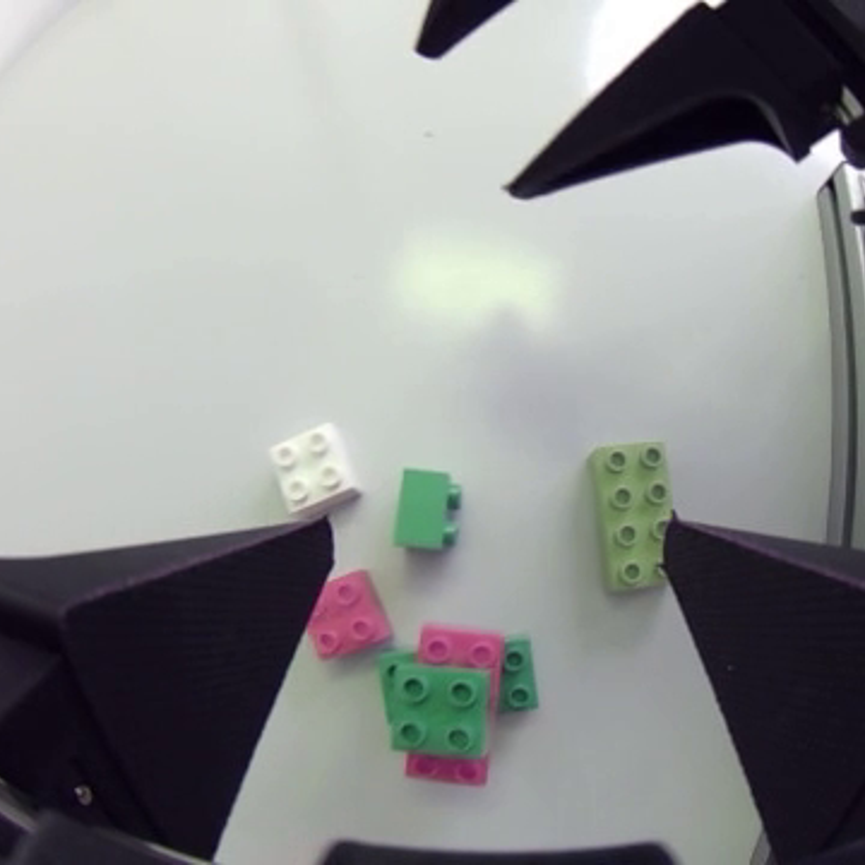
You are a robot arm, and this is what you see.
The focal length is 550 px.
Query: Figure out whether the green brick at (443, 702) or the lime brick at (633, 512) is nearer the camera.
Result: the green brick
